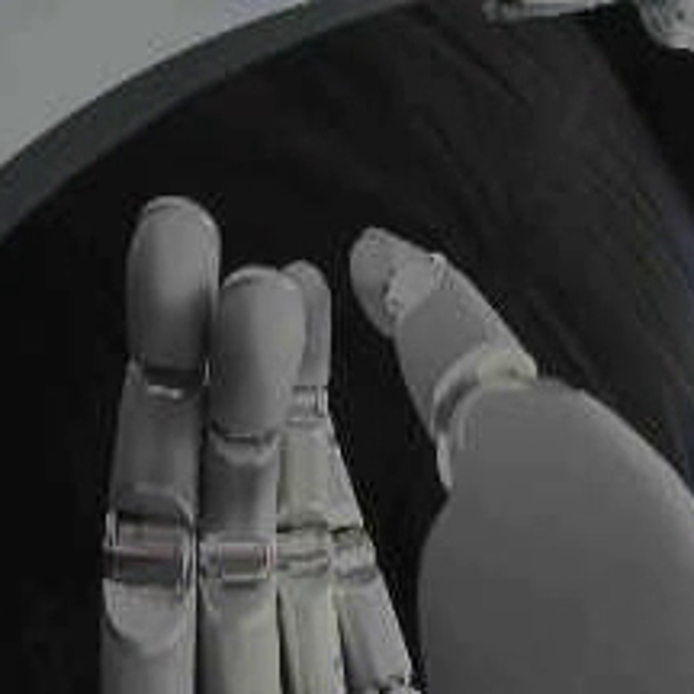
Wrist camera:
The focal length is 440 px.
Question: How far into the scene is point 570,335, counting from the camera?
[a] 0.6 m
[b] 1.0 m
Answer: b

Question: How far into the scene is point 637,149, counting from the camera?
[a] 1.3 m
[b] 1.9 m
Answer: b

Question: How far into the scene is point 499,239, counting from the camera?
[a] 0.6 m
[b] 0.2 m
[c] 0.3 m
[d] 1.0 m
Answer: d

Question: How far into the scene is point 673,72, counting from the camera?
[a] 1.1 m
[b] 0.6 m
[c] 2.1 m
Answer: c

